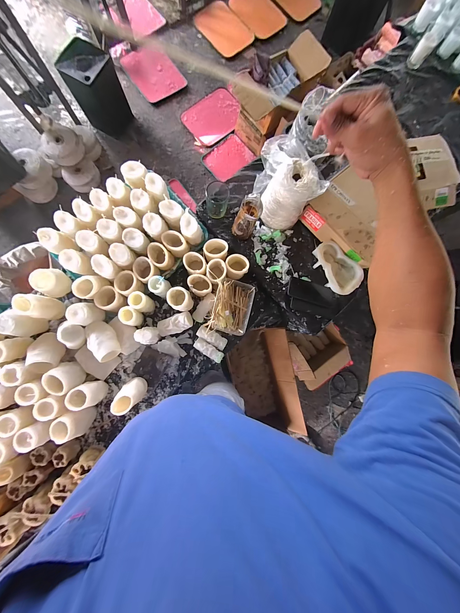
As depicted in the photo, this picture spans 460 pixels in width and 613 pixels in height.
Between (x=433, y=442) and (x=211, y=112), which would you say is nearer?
(x=433, y=442)

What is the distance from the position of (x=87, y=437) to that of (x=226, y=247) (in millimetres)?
738

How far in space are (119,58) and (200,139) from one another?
78.7cm

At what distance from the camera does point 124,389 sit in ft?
2.050

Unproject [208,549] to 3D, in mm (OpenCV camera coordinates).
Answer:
(-16, 181, 157)

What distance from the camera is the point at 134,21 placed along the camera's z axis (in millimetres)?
1489

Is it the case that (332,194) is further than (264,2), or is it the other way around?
(264,2)

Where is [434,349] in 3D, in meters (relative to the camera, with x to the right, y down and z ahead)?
(0.261, 0.054, 0.270)

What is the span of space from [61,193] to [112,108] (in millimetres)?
638

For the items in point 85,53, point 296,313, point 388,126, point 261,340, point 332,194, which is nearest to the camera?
point 388,126

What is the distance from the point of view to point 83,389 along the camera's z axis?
1.940ft

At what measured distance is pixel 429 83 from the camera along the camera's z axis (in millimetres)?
830

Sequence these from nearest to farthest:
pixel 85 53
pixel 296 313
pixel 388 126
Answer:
pixel 388 126 → pixel 296 313 → pixel 85 53

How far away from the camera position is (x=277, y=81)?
1.213 meters

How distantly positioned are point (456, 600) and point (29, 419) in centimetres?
83.0

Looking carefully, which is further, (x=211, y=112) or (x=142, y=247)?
(x=211, y=112)

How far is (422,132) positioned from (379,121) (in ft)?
2.939

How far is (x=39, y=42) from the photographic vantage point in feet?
4.963

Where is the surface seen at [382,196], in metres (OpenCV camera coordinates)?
(0.218, -0.157, 0.304)

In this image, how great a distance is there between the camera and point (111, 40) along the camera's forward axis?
4.622 ft

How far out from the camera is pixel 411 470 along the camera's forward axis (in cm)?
18.3

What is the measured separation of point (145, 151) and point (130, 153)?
0.096 m

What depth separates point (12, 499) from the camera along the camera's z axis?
0.580 m
